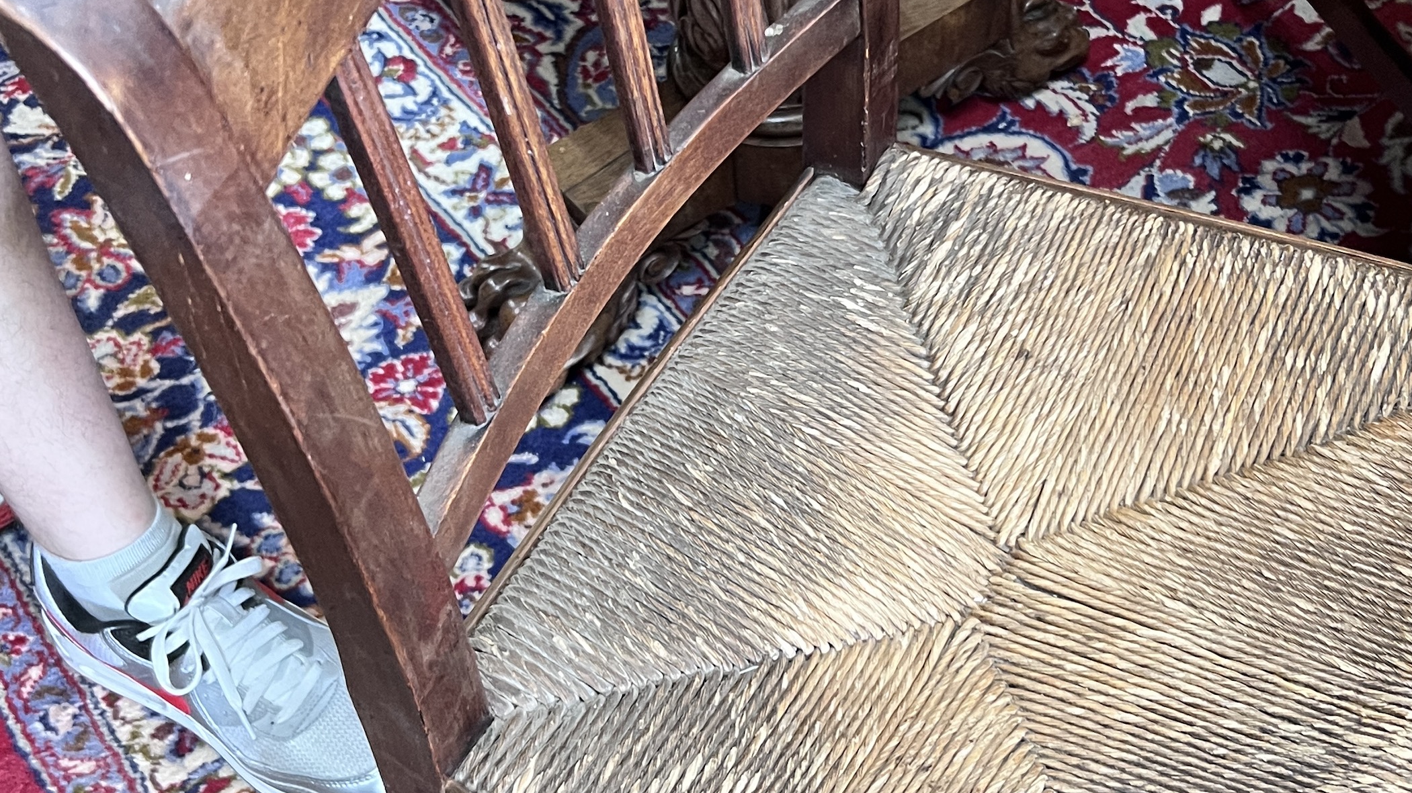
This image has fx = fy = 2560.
What distance is the white sock at <118, 567> from the camera at, in feet? Round it. Just the number.
5
What's the z-distance of the white sneaker at <229, 677> from the camera, in feet? Round it. Just the number.
5
